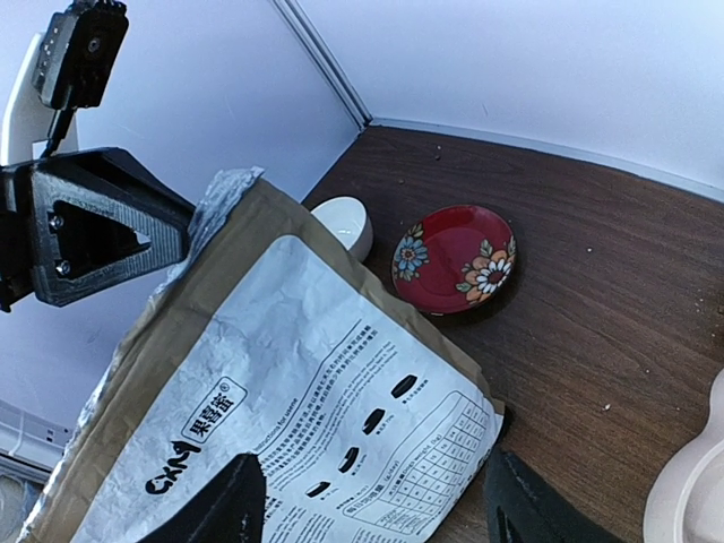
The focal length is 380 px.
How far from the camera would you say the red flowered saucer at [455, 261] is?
It's 46.3 centimeters away.
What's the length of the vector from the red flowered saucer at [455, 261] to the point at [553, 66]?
Just about 28.7 centimeters.
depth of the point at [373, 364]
Roughly 20.6 centimeters.
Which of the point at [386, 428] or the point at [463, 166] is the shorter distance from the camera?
That's the point at [386, 428].
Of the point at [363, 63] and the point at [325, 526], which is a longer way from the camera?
Looks like the point at [363, 63].
